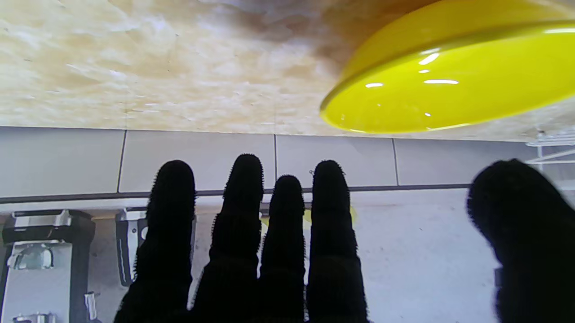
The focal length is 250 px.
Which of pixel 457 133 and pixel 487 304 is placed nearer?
pixel 457 133

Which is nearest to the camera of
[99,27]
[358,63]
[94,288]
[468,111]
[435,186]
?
[358,63]

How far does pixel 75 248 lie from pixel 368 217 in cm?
44.7

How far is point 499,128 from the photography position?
0.404 meters

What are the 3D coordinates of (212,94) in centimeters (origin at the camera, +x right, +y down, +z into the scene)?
(-6.4, -6.6, 24.4)

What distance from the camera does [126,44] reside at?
0.163 m

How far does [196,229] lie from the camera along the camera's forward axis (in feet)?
1.188

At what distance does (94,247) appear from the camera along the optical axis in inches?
12.58

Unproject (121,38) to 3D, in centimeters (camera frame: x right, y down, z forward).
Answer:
(-10.0, -7.8, 15.6)

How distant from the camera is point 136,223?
0.338m

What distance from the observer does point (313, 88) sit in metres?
0.237

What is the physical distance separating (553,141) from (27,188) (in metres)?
0.825

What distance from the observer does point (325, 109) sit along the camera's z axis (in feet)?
0.513

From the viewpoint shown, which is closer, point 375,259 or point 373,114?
point 373,114

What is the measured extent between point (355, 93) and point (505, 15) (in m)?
0.086

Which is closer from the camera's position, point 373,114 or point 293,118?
point 373,114

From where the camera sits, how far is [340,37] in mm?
159

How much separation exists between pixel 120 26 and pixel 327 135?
0.338 metres

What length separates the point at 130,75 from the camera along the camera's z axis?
20.2 centimetres

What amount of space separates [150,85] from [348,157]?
334mm

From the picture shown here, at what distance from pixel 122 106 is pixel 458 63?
0.312 metres

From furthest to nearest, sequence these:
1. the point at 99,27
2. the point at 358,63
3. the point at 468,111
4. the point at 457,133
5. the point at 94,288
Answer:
the point at 457,133 > the point at 94,288 > the point at 468,111 > the point at 99,27 > the point at 358,63

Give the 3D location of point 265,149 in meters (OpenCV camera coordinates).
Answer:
(-0.020, -0.019, 0.403)
